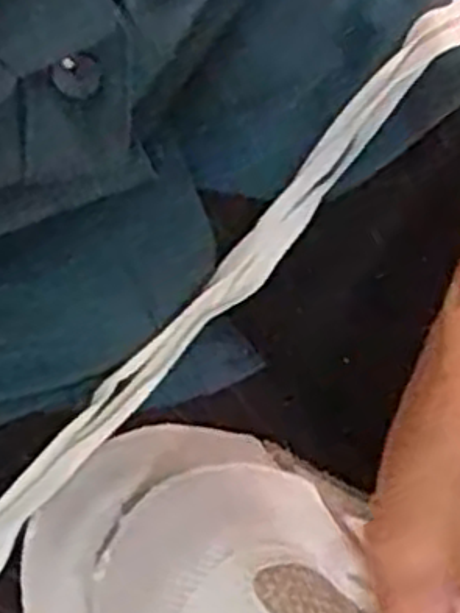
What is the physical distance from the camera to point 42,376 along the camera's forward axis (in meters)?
0.342

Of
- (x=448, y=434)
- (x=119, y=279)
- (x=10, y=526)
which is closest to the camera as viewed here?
(x=448, y=434)

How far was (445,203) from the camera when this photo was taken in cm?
37.9

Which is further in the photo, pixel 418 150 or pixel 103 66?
pixel 418 150

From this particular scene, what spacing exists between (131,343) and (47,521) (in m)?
0.070

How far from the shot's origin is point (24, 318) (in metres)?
0.324

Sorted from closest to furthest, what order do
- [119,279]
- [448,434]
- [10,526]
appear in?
[448,434]
[119,279]
[10,526]

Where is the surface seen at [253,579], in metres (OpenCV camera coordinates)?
(0.007, 0.082, 0.303)

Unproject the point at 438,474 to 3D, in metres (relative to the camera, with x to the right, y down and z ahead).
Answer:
(0.050, 0.040, 0.242)

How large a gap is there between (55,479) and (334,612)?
0.110 metres

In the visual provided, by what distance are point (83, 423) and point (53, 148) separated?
0.129 m

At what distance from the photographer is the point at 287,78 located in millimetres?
346

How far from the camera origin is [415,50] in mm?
375

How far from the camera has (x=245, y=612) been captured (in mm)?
299

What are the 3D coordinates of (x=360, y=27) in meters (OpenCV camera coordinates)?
(0.052, -0.111, 0.377)

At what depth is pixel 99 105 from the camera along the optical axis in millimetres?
256

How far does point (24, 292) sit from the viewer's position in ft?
1.044

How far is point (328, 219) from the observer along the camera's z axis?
39.2 cm

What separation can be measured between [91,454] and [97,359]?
38mm

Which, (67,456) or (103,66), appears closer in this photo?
(103,66)

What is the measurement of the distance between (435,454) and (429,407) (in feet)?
0.037

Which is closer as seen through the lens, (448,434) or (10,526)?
(448,434)

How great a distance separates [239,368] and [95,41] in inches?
6.51
